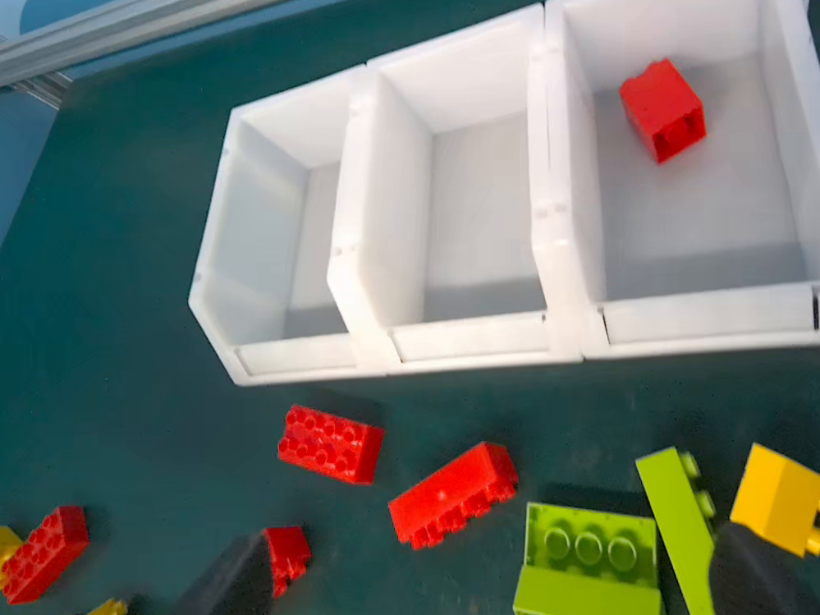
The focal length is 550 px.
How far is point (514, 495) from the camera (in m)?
0.307
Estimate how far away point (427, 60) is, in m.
0.341
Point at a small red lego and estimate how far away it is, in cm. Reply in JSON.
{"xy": [661, 109], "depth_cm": 30.8}
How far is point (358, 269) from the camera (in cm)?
30.5
